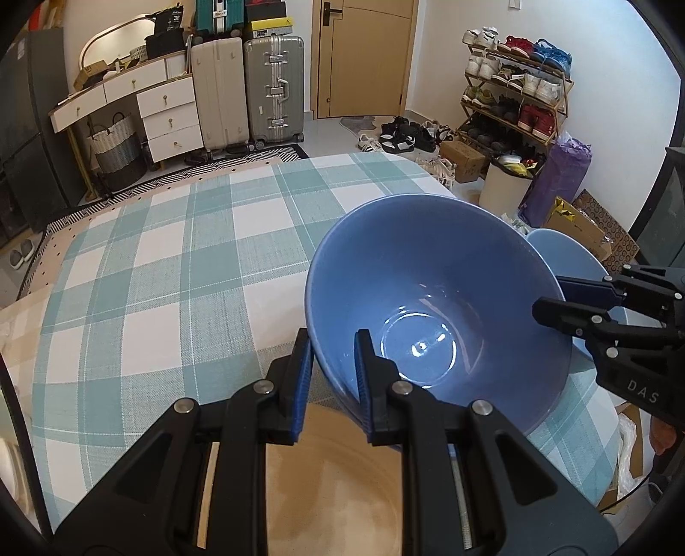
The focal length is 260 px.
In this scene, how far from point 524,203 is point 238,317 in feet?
5.382

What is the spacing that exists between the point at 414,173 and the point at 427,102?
2271 mm

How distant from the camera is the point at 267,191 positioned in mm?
408

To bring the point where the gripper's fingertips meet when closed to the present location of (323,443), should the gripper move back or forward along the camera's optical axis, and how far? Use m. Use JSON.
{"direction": "forward", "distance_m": 0.030}

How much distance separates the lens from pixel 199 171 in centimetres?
141.8

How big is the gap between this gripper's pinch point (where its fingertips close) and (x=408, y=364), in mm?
95

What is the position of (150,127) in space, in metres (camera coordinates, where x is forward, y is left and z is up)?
(1.178, 1.187, 0.896)

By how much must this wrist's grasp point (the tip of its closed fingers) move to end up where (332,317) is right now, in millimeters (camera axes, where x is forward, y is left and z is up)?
(24, 2, 4)

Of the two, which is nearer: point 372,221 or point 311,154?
point 372,221

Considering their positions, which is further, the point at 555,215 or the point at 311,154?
the point at 311,154

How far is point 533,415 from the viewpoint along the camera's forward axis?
105 millimetres

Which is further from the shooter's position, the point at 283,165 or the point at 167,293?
the point at 283,165

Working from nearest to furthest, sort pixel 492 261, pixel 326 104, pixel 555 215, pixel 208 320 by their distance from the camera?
1. pixel 492 261
2. pixel 208 320
3. pixel 555 215
4. pixel 326 104

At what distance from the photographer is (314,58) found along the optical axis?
5.544ft

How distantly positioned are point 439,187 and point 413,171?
67 mm

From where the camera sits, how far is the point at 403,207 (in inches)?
7.56

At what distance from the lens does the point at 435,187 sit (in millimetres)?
450

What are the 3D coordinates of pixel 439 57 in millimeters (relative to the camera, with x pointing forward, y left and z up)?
(1674, -953, 1922)

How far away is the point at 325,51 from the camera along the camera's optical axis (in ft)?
5.447

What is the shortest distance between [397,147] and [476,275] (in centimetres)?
170.6

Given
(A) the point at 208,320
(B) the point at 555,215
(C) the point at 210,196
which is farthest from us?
(B) the point at 555,215

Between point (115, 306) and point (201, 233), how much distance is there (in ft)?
0.529

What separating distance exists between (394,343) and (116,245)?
1.389 ft

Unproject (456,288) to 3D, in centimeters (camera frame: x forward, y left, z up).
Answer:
(21.2, -10.6, -1.9)

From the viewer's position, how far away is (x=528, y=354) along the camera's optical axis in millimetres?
148

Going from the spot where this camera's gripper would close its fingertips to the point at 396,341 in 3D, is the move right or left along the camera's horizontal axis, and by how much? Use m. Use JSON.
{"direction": "right", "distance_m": 0.049}

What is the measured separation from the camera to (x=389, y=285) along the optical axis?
8.23 inches
